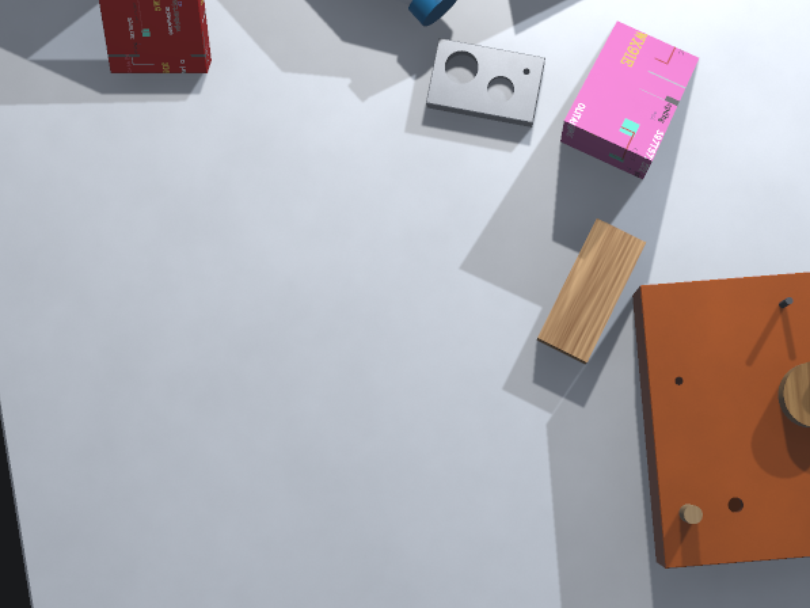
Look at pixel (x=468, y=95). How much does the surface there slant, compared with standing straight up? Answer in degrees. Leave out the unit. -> 90
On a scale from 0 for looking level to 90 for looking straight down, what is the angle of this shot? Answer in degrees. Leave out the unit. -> 83
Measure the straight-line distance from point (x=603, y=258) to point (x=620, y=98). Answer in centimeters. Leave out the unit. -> 9.4
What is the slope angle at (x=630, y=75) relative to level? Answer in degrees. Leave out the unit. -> 36
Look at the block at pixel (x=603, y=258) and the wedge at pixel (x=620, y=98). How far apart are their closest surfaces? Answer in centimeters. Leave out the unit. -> 3.7
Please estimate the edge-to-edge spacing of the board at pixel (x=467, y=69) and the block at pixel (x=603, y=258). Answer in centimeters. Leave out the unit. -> 7.0
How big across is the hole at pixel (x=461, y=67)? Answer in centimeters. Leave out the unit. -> 2.0
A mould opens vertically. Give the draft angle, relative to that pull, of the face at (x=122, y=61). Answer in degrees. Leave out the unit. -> 48
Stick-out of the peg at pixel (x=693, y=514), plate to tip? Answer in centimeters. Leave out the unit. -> 2.5
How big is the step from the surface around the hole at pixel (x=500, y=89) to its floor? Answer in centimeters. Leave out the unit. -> 0.5
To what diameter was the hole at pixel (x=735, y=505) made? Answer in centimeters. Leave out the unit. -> 0.9
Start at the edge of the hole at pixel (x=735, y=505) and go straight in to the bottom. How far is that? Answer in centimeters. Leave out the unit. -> 1.0
